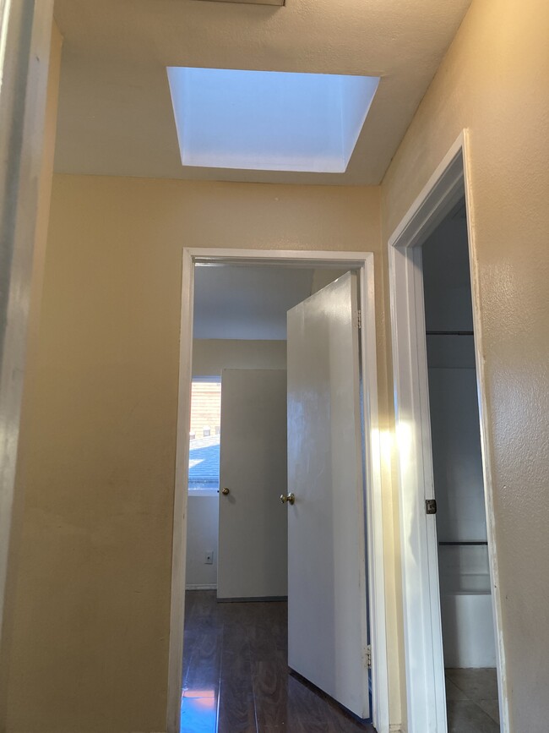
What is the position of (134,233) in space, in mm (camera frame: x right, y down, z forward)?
(-631, -599, 2221)

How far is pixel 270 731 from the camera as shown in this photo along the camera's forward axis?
202 centimetres

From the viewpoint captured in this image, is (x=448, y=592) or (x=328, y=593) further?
(x=448, y=592)

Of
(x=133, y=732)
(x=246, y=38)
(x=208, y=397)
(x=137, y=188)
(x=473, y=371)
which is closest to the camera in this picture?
(x=246, y=38)

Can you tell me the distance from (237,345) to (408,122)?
133 inches

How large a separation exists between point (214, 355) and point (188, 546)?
72.3 inches

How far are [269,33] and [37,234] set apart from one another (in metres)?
0.91

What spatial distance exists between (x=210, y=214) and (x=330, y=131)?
66cm

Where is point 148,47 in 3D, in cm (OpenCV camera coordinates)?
(-40, -100, 154)

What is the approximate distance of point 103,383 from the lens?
2105mm

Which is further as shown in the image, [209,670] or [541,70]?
[209,670]

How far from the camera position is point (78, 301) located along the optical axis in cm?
215

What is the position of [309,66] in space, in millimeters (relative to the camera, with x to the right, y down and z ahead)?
(116, -992, 1628)

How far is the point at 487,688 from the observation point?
2391 mm

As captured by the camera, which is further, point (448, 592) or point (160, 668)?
point (448, 592)

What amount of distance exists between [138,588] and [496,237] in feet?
5.93

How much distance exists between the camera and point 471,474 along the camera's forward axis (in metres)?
3.17

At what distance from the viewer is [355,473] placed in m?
2.23

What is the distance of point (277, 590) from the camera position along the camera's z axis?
3.89 m

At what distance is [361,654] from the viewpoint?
2121 mm

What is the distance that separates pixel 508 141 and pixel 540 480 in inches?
31.4

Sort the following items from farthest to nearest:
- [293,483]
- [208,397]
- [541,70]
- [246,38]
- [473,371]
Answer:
[208,397], [473,371], [293,483], [246,38], [541,70]

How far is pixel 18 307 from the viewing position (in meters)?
0.50
